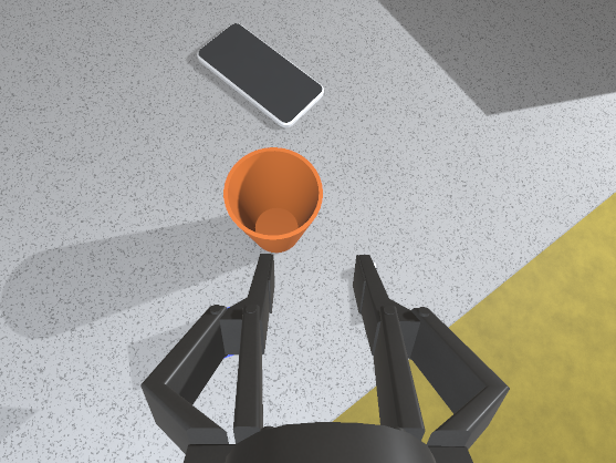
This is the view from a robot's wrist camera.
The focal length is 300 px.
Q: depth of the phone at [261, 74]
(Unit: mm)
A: 353 millimeters
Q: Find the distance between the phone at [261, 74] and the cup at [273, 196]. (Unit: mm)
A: 164 millimeters
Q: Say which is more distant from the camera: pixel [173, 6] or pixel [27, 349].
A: pixel [173, 6]
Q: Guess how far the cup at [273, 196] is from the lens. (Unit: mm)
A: 292 millimeters
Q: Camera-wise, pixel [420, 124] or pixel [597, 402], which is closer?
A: pixel [420, 124]
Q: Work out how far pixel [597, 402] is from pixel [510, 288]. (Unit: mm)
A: 380 millimeters
